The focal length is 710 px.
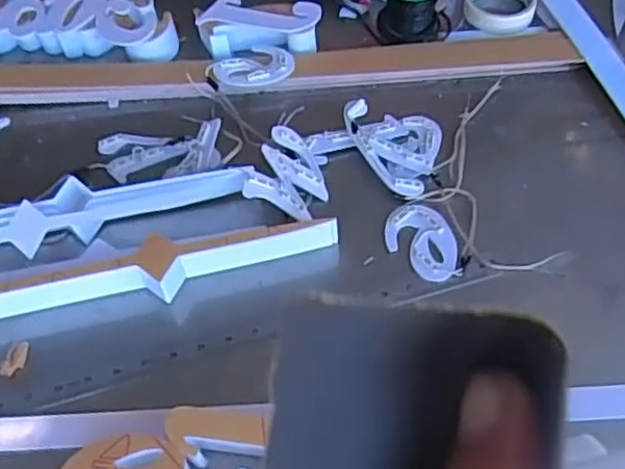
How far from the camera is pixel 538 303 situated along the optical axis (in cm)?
68.5

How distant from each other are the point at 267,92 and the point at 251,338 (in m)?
0.343

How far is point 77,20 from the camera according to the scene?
2.921ft

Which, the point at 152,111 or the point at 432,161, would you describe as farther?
the point at 152,111

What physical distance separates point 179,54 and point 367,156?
0.323 m

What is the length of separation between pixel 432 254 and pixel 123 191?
319 mm

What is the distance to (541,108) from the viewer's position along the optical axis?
807mm

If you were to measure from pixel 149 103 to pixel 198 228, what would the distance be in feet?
0.644

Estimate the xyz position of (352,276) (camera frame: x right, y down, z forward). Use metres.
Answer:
(0.040, 0.041, 0.704)

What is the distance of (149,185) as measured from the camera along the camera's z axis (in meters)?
0.735

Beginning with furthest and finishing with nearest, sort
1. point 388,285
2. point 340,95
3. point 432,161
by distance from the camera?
point 340,95
point 432,161
point 388,285

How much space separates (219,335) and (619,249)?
0.406 meters

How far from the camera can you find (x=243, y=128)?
831mm

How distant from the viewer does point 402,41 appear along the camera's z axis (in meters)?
0.920

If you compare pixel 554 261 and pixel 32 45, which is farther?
pixel 32 45

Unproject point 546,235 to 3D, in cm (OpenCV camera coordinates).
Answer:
(24.0, 0.1, 71.3)

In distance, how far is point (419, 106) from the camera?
2.694 ft

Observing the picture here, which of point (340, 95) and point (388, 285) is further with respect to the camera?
point (340, 95)

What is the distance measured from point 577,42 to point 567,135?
5.95 inches

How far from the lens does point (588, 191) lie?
0.741 meters

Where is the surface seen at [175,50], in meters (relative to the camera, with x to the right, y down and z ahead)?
(-0.170, -0.229, 0.889)

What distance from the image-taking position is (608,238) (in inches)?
27.82

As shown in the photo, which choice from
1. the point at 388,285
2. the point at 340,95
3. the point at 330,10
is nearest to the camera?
the point at 388,285
